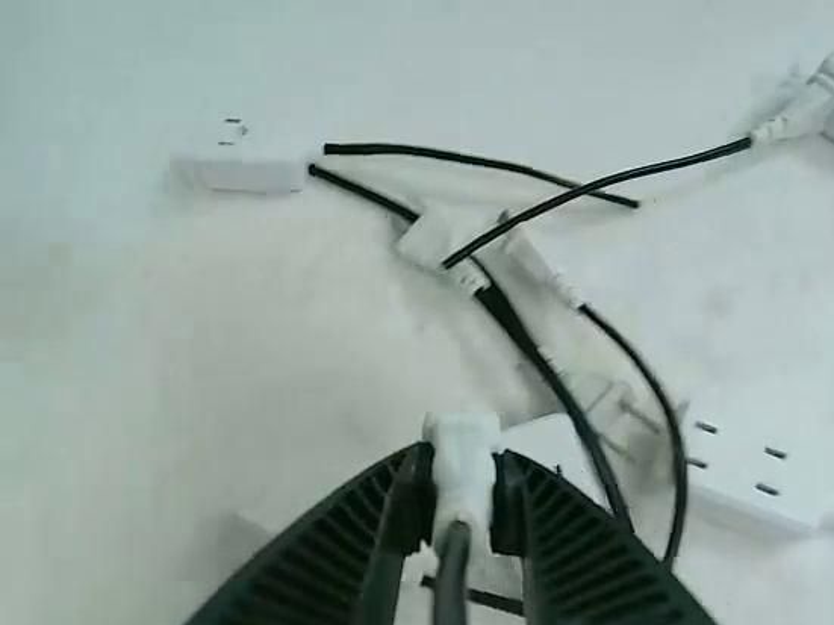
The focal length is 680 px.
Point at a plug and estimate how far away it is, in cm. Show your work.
Pixel: (236, 155)
Opposite edges: (186, 149), (302, 158)
Apparent size = sqrt((302 - 186)**2 + (158 - 149)**2) = 116 px
Physical size ~ 4.4 cm
Depth = focal length * physical size / apparent size = 680 * 4.4 / 116 = 25.8 cm
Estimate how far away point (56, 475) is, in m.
0.228
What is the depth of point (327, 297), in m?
0.252
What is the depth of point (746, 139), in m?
0.249
